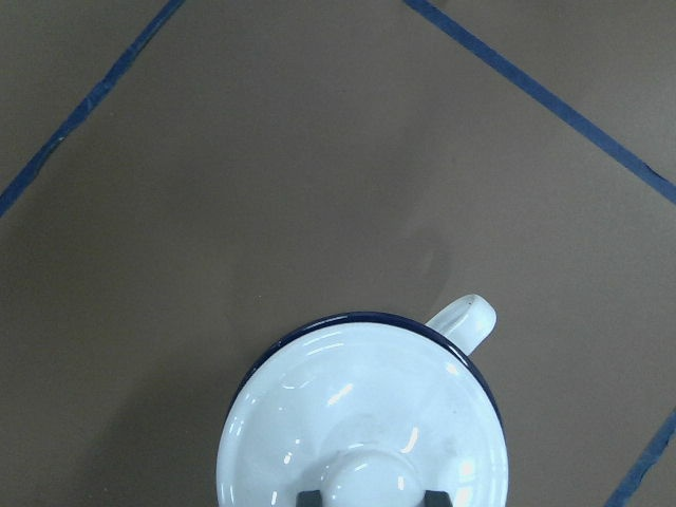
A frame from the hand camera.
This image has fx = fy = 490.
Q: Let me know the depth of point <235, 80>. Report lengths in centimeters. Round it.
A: Around 31 cm
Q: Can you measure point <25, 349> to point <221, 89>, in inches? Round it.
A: Around 8 in
